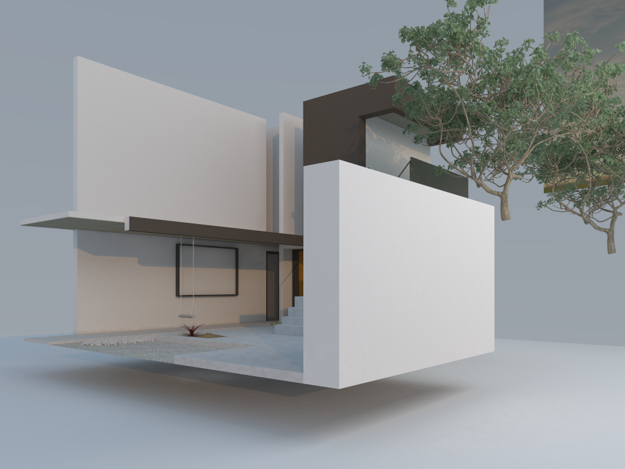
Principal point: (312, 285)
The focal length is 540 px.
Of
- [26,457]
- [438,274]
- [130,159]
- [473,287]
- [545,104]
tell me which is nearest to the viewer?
[26,457]

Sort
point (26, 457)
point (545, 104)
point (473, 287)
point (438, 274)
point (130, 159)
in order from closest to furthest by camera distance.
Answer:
1. point (26, 457)
2. point (438, 274)
3. point (473, 287)
4. point (545, 104)
5. point (130, 159)

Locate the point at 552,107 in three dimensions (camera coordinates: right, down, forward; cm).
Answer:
(423, -314, 952)

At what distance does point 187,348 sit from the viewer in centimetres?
915

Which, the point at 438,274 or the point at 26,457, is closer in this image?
the point at 26,457

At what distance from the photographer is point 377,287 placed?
6.10 m

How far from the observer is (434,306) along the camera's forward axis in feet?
23.5

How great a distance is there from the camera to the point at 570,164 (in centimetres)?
1599

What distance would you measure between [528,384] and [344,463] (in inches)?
212

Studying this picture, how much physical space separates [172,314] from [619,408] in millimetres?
9499

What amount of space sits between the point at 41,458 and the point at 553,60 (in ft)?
76.2

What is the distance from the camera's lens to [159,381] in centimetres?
955

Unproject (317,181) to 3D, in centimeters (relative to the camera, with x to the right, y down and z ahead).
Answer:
(5, -110, 573)

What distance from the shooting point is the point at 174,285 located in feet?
42.9

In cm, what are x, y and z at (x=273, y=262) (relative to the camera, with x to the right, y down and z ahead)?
(-115, -68, 1580)

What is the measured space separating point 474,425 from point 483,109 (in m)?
5.56

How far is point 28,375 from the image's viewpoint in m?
10.2

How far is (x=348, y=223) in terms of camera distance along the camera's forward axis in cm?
567

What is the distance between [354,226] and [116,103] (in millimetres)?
8489

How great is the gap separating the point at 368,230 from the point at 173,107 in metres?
8.95

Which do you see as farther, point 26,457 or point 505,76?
point 505,76

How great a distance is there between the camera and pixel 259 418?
22.7ft

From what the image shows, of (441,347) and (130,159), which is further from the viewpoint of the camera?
(130,159)
